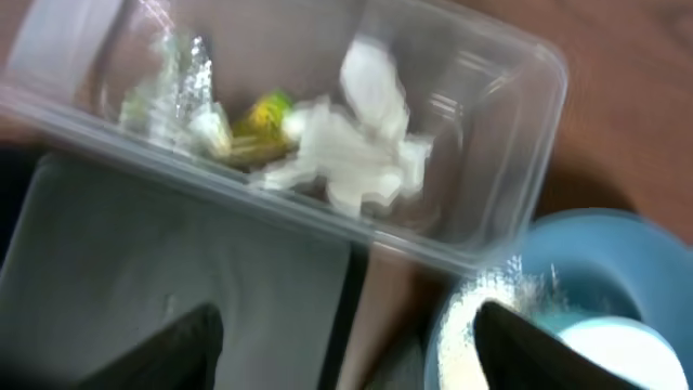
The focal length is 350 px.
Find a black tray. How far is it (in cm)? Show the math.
Pixel: (162, 270)
Endpoints: (9, 251), (326, 347)
Size in the image = √((326 − 9)² + (347 − 251)²) = 331 px
Real size ≈ 25.3 cm
Depth = focal length × real size / size in the image = 350 × 25.3 / 331 = 26.8 cm
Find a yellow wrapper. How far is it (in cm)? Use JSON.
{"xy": [265, 114], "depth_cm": 27.4}
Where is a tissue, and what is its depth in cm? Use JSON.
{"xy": [357, 152], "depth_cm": 28.1}
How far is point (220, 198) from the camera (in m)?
0.276
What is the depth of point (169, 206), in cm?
27.4
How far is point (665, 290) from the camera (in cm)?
23.3
